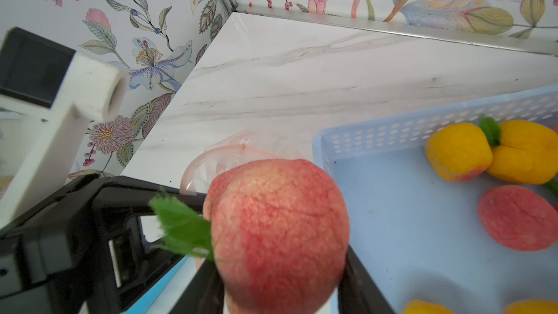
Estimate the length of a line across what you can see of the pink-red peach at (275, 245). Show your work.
Actual size ≈ 4.8 cm
Opposite edges: (215, 260), (350, 227)
Apparent size = √((350 - 215)² + (260 - 227)²) = 139 px
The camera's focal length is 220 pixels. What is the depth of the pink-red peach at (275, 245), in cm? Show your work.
Depth = focal length · actual size / apparent size = 220 · 4.8 / 139 = 7.6 cm
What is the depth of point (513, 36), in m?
0.344
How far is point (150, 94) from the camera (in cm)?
54.9
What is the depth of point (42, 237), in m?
0.082
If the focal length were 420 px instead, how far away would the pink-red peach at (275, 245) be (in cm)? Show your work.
Depth = focal length · actual size / apparent size = 420 · 4.8 / 139 = 14.5 cm
